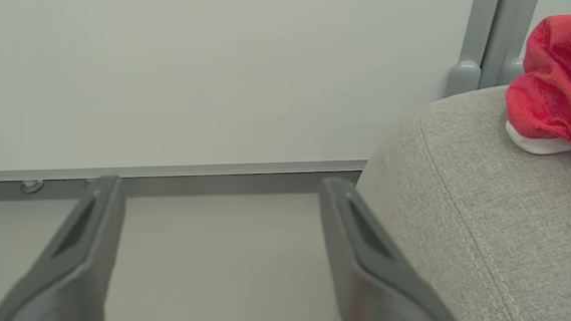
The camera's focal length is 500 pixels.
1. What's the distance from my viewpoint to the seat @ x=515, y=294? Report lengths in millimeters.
About 273 mm from the camera.
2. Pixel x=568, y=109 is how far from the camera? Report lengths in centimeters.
Roughly 31.5 cm.
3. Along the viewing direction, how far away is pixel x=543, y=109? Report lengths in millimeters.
Maybe 332 mm.
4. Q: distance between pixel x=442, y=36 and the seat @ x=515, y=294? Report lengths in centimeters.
Around 47.0 cm, point to point.
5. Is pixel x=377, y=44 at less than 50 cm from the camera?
No.
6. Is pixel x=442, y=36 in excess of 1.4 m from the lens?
No.
